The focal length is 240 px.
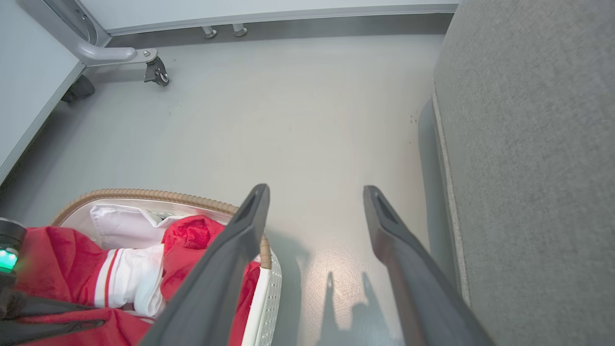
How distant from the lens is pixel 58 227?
259 mm

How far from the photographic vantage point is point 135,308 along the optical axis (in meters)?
0.254

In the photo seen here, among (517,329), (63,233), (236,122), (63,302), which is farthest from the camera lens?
(236,122)

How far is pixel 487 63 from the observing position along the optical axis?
0.200 m

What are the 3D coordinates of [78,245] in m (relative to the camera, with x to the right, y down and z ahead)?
(-0.267, 0.086, 0.266)

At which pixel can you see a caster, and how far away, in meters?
(156, 72), 0.566 meters

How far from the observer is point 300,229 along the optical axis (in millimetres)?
394

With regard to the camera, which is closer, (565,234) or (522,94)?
(565,234)

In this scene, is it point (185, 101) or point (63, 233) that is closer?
point (63, 233)

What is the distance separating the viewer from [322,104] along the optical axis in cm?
50.6

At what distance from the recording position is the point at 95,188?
1.630ft

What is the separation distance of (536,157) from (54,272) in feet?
1.425

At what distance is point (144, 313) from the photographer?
0.244m

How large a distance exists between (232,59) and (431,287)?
0.685m

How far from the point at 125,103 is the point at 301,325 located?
0.672 m

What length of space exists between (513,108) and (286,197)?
0.330 meters

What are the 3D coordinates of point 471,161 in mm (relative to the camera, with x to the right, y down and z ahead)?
(157, -10, 222)

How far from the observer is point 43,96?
504mm
